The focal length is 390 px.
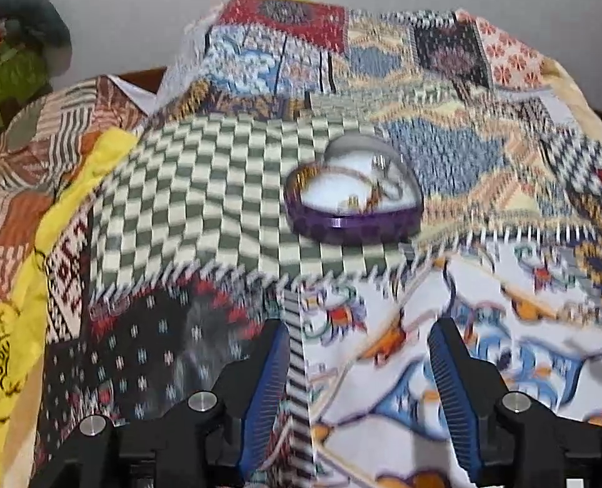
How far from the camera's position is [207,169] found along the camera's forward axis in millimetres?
311

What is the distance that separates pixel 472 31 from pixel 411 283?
2.316 feet

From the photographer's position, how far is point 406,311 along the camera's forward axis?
212mm

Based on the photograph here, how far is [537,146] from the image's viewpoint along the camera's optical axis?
32.1 centimetres

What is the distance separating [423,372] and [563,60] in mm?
1898

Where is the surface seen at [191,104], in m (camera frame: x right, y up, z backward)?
(-0.129, 0.156, -0.407)

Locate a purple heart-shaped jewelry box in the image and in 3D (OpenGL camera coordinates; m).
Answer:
(354,202), at (0.038, 0.029, -0.269)

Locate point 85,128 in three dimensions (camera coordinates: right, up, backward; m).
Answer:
(-0.542, 0.274, -0.810)

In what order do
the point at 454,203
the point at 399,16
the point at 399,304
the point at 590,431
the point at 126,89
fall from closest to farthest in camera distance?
the point at 590,431 → the point at 399,304 → the point at 454,203 → the point at 399,16 → the point at 126,89

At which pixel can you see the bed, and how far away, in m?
[486,143], 0.341 m

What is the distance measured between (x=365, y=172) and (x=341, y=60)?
16.49 inches

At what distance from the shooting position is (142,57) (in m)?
1.380

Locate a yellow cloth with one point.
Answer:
(10, 330)

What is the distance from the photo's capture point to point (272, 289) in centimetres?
24.9

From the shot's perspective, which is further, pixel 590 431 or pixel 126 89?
pixel 126 89

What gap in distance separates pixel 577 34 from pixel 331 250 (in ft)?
6.017

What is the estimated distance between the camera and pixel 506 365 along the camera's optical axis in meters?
0.170

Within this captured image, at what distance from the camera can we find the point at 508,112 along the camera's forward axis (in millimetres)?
457

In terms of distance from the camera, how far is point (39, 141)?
2.576 ft

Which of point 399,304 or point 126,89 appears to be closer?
point 399,304
